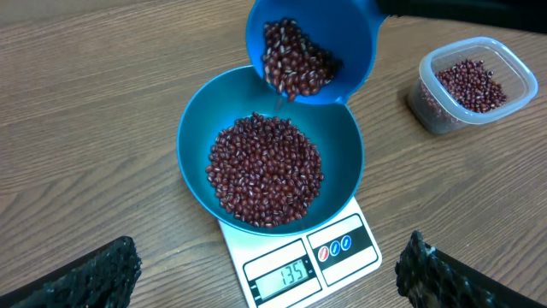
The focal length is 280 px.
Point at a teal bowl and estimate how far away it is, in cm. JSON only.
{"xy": [192, 146], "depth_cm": 26.3}
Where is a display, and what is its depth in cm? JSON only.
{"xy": [286, 274], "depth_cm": 28.0}
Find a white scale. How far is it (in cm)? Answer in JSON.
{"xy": [343, 244], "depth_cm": 30.0}
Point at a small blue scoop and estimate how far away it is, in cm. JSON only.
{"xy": [349, 43], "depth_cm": 18.2}
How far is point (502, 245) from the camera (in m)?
0.347
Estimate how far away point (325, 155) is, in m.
0.305
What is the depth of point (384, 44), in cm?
47.1
